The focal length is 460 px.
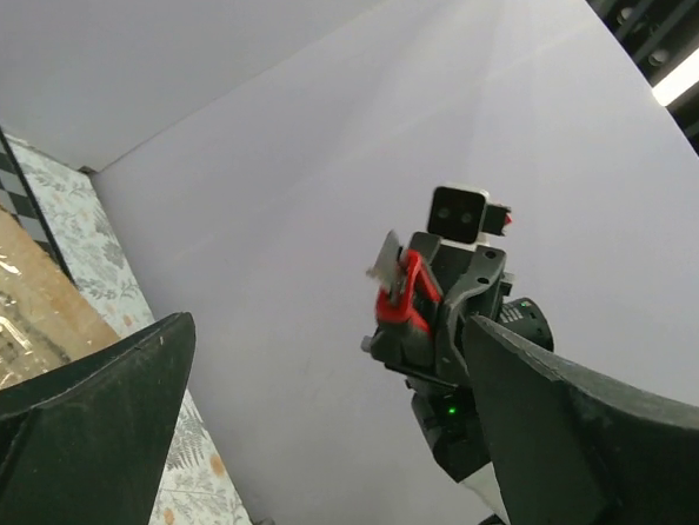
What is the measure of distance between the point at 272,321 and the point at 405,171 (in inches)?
14.44

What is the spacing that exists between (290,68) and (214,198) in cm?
29.3

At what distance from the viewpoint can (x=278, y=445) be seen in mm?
809

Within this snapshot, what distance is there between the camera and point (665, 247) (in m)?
0.787

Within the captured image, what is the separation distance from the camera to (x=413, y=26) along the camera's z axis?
88.5 cm

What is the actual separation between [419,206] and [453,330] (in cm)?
61.3

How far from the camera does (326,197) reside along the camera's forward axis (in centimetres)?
86.0

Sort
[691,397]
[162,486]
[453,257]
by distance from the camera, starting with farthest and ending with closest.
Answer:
[691,397], [162,486], [453,257]

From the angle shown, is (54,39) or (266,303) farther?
(266,303)

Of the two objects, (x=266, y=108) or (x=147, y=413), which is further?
(x=266, y=108)

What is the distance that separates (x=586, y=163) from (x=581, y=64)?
185 millimetres

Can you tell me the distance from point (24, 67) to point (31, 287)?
571 millimetres

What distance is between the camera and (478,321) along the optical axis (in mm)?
139

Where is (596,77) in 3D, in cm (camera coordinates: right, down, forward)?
(44.1, -33.2, 84.0)

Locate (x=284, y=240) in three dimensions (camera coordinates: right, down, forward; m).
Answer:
(-0.122, -0.040, 0.857)

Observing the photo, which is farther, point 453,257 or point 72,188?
point 72,188

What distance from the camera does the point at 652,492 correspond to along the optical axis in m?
0.064

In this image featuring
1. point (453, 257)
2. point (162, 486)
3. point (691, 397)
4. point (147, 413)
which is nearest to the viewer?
point (147, 413)

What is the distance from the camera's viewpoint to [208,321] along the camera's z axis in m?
0.849

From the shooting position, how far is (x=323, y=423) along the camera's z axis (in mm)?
807

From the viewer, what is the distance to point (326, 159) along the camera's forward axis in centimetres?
86.9

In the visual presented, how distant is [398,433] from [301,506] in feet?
0.699

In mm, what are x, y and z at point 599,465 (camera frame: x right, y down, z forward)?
(41, 33, 75)
